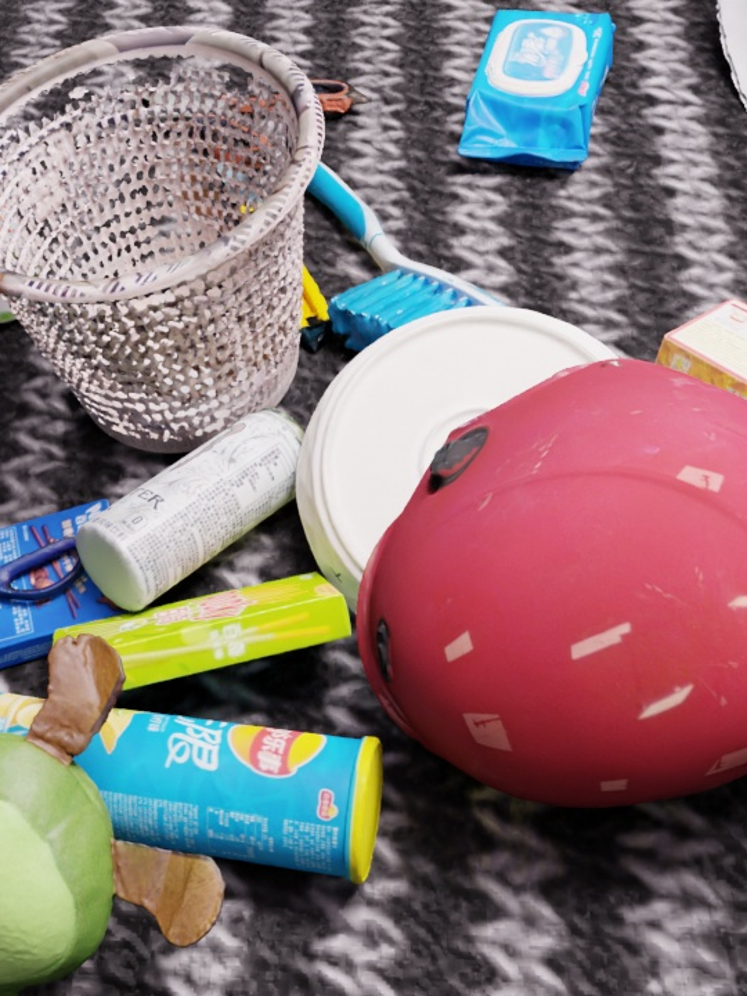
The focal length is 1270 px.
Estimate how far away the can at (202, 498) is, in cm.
74.1
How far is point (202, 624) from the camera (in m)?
0.68
